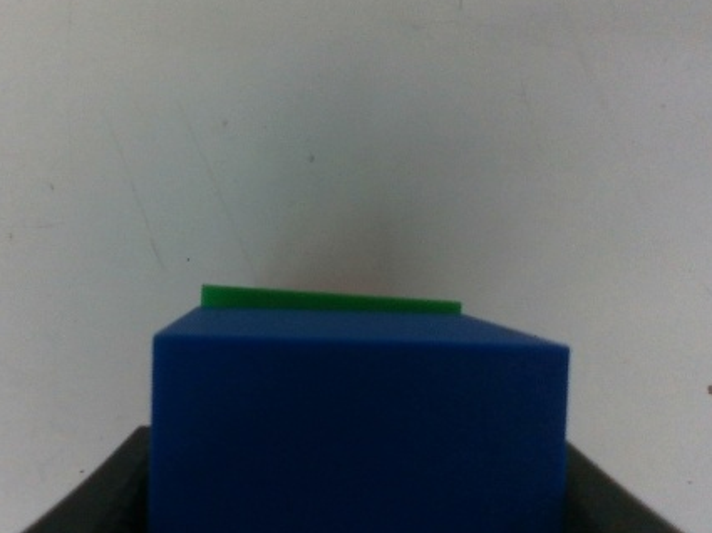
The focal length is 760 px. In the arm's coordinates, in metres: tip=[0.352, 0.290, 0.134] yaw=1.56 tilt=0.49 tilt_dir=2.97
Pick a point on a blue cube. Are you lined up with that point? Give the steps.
Blue cube: pixel (357, 466)
Going straight down, the gripper lands at: (328, 498)
Error right in the picture ~ 0.002 m
Error up in the picture ~ 0.006 m
Picture right, in the arm's axes = (cos(yaw), sin(yaw)) = (cos(1.56), sin(1.56)) = (0.011, 1.000)
Picture up, in the arm's axes = (-sin(yaw), cos(yaw)) = (-1.000, 0.011)
Move = error right * picture right + error up * picture up = 0.002 * (0.011, 1.000) + 0.006 * (-1.000, 0.011) = (-0.006, 0.002) m
Target = tip + move = (0.352, 0.290) + (-0.006, 0.002) = (0.346, 0.292) m
Length of the move = sqrt((-0.006)**2 + 0.002**2) = 0.006 m
Lined up (within 0.02 m)? 0.006 < 0.02, so yes
